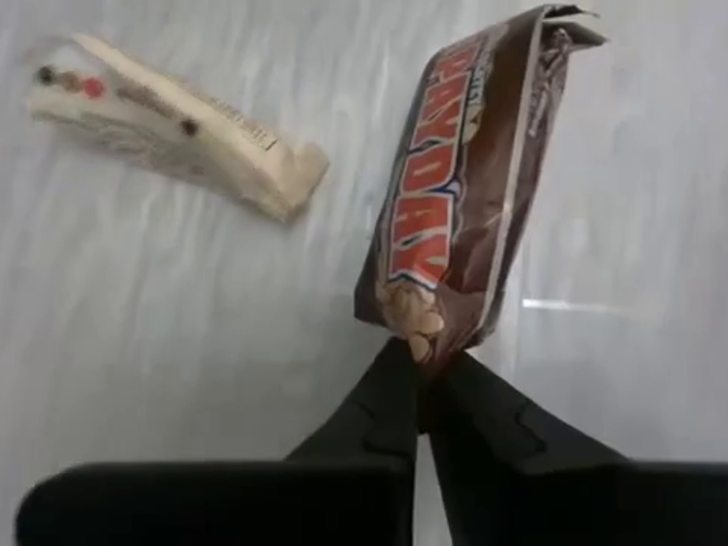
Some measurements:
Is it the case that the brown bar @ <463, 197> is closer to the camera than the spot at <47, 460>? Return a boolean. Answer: True
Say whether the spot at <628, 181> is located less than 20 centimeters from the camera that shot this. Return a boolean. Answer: True
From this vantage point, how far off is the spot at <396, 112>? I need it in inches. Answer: Maybe 5.3 inches.
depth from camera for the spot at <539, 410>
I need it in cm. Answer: Around 7.2 centimeters.
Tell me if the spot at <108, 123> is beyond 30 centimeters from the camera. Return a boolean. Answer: False
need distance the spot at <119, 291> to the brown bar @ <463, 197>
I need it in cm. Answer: Approximately 9.2 centimeters.
